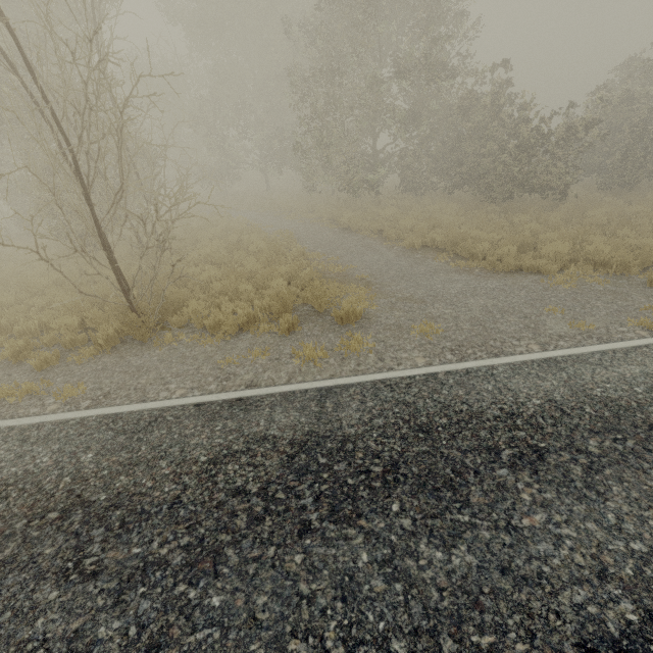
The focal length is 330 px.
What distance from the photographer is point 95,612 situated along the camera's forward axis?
2510mm

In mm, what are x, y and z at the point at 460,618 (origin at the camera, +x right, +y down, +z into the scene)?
(948, 2065, 2307)

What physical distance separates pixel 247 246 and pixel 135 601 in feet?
39.1

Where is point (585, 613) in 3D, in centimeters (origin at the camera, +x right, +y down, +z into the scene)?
(180, 200, 228)

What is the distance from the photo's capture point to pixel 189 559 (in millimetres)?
2797

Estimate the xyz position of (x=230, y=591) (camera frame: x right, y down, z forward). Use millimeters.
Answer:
(-758, 2081, 2566)

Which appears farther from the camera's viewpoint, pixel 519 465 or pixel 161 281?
pixel 161 281

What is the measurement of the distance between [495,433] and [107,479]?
4.42m

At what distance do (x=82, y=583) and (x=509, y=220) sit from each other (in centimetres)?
1568

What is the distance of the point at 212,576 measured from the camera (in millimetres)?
2664

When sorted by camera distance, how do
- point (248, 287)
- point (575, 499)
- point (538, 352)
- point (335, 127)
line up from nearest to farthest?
point (575, 499), point (538, 352), point (248, 287), point (335, 127)

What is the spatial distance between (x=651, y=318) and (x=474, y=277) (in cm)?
378

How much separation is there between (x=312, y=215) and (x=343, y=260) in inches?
362

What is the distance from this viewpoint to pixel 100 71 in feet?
17.6

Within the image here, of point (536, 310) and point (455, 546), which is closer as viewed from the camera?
point (455, 546)

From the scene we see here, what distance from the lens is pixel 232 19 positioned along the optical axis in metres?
22.5

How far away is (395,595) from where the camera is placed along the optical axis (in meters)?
2.46

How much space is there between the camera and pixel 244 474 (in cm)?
354

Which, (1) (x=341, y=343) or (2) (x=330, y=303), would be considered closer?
(1) (x=341, y=343)

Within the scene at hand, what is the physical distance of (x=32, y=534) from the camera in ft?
10.2

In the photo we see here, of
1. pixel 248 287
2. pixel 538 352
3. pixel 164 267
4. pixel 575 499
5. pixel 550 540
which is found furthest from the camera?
pixel 164 267

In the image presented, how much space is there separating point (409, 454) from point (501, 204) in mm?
16284

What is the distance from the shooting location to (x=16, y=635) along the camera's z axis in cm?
242
